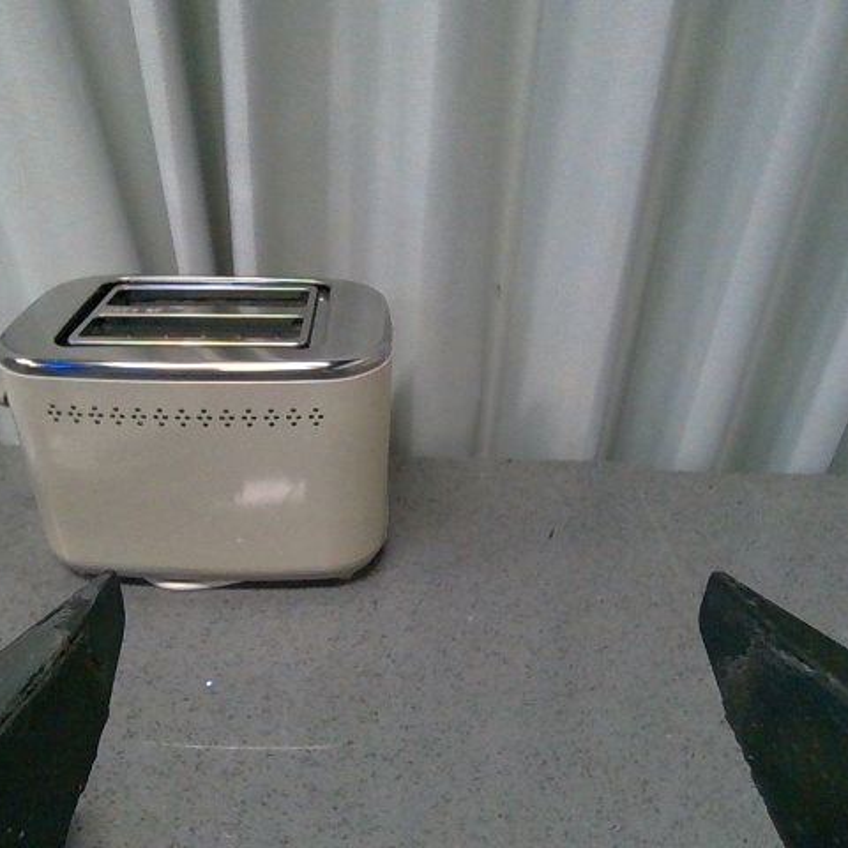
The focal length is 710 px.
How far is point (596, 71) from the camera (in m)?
0.50
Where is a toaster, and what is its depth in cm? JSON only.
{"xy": [204, 416], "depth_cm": 42.2}
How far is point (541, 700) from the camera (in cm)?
42.2
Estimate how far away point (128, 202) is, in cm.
58.0
